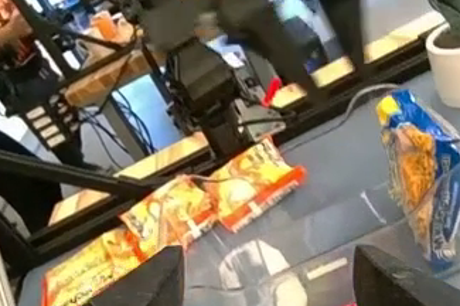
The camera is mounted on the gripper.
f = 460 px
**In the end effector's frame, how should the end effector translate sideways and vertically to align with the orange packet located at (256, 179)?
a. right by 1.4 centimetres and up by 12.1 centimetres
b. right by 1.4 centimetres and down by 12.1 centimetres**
b. right by 1.4 centimetres and down by 12.1 centimetres

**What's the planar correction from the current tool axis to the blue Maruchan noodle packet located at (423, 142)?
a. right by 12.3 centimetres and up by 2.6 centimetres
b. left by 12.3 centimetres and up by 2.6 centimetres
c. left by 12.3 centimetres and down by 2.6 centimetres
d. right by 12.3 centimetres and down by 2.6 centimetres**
d. right by 12.3 centimetres and down by 2.6 centimetres

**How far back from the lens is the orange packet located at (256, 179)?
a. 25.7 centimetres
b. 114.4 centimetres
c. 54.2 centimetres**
c. 54.2 centimetres

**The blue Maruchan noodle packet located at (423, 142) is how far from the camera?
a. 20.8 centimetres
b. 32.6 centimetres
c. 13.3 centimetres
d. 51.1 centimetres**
b. 32.6 centimetres

